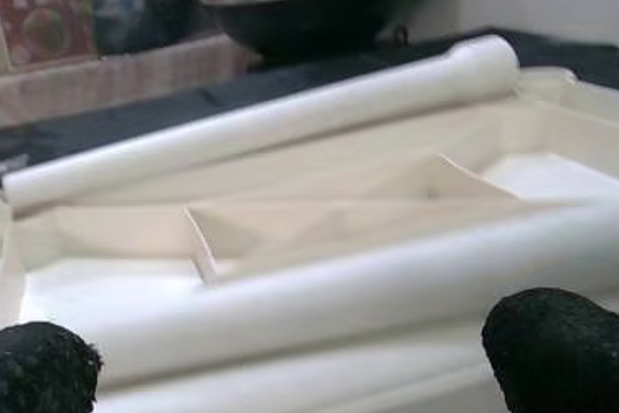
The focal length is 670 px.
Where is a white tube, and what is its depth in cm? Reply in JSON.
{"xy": [479, 70], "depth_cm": 51.6}
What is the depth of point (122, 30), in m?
1.275
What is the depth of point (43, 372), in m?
0.085
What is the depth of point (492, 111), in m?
0.504
